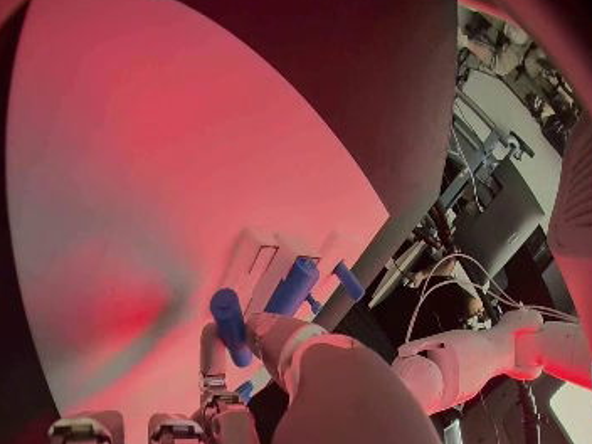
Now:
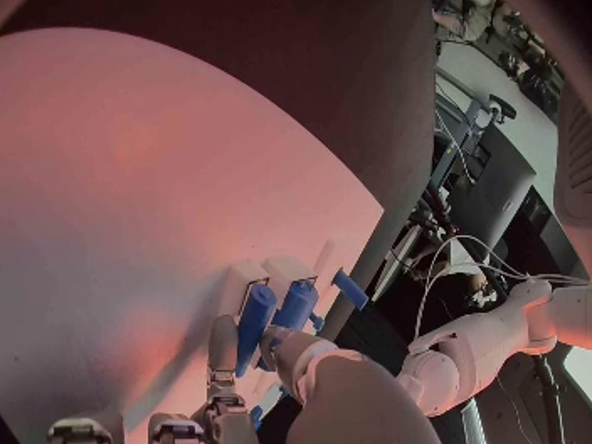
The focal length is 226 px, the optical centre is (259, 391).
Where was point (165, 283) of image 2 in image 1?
[190, 228]
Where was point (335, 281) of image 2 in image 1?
[336, 271]
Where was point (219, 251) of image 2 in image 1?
[238, 213]
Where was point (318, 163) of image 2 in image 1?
[333, 157]
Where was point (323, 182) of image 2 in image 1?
[335, 174]
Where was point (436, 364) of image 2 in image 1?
[422, 368]
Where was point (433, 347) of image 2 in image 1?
[421, 353]
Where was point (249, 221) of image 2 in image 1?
[267, 193]
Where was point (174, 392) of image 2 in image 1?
[177, 339]
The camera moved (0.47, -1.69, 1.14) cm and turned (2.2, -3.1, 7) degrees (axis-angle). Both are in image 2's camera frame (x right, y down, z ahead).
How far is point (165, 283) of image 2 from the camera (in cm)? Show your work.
In image 1: (190, 228)
Lens distortion: too large to triangulate
Depth ≈ 8.4 cm
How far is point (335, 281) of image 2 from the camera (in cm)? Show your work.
In image 1: (336, 271)
Lens distortion: too large to triangulate
Depth ≈ 23.5 cm
